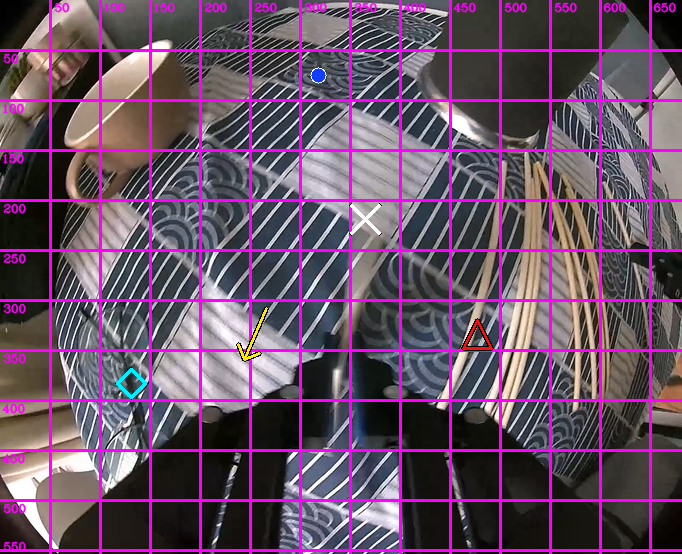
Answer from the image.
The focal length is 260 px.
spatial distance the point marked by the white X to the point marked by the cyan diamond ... 18.2 cm.
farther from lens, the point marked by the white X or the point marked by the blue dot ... The point marked by the blue dot.
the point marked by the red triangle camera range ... 13.1 cm.
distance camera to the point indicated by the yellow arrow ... 12.7 cm.
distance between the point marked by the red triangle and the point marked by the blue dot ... 21.9 cm.
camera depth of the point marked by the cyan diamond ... 12.0 cm.
